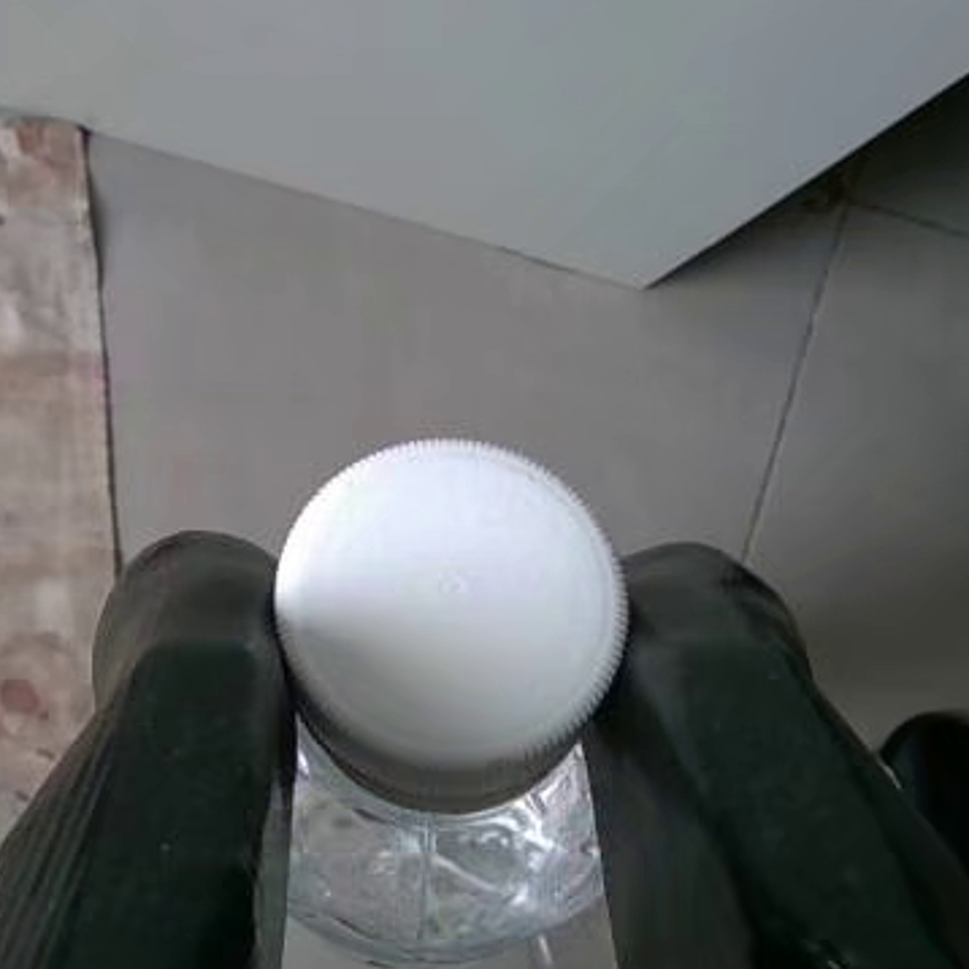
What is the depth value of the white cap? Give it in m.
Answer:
0.080m
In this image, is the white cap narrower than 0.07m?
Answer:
yep
